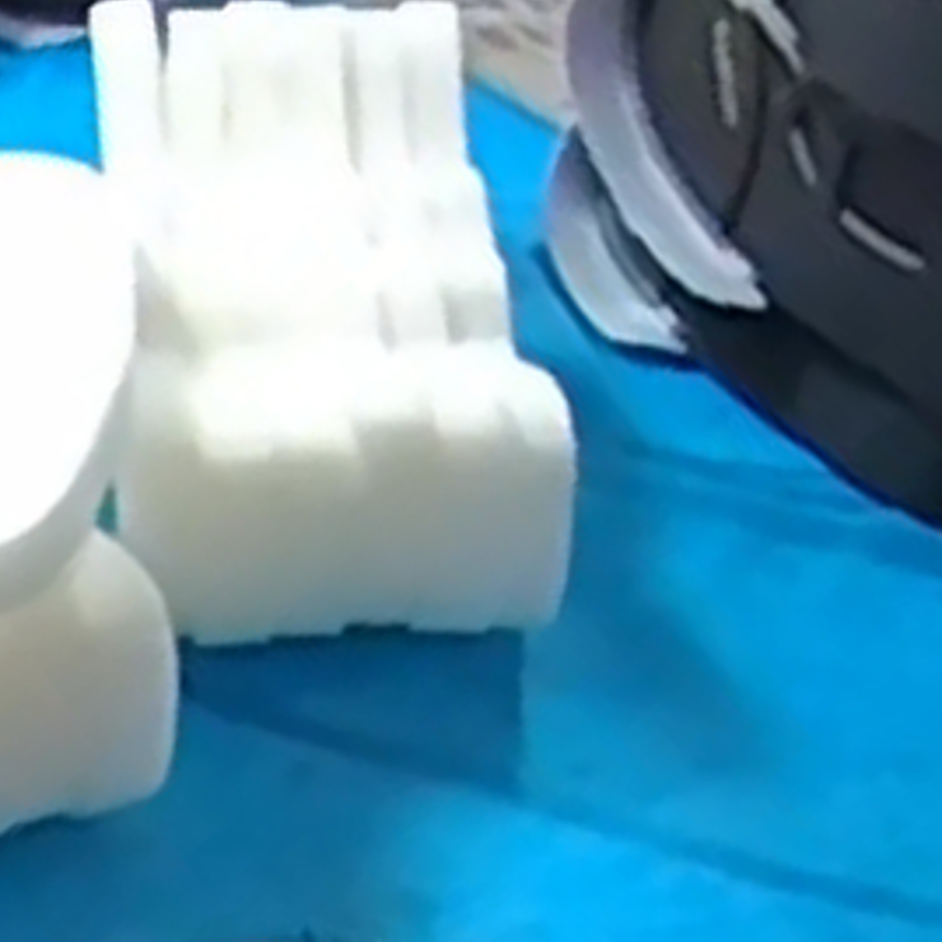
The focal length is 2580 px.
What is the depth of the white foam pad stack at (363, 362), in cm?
72.6
